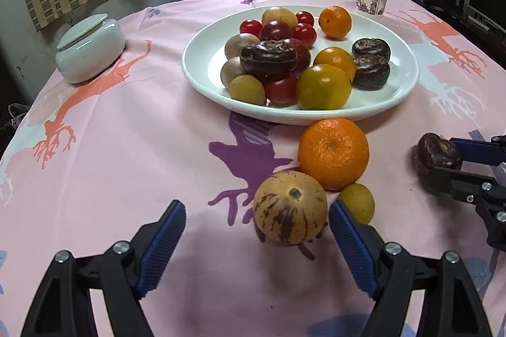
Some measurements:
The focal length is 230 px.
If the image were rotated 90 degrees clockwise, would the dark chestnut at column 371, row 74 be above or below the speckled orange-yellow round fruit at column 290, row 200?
Below

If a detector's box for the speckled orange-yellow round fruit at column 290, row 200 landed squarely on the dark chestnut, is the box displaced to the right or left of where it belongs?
Right

